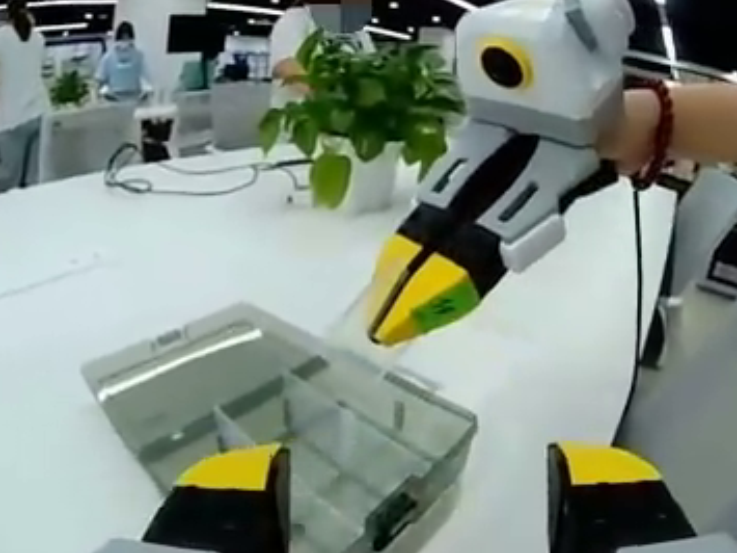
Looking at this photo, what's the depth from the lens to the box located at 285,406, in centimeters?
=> Its depth is about 27.4 cm.
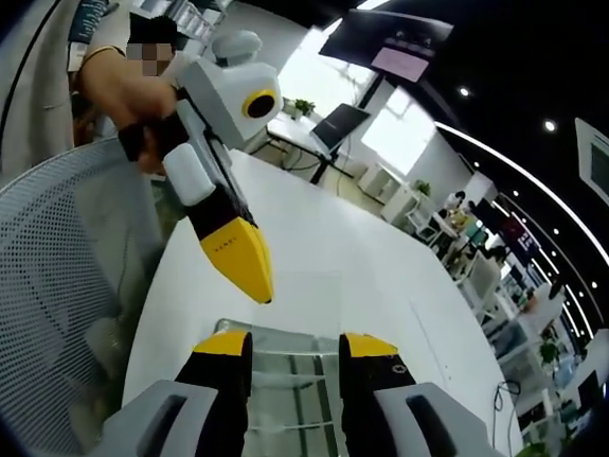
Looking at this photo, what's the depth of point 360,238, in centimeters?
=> Its depth is about 65.8 cm.
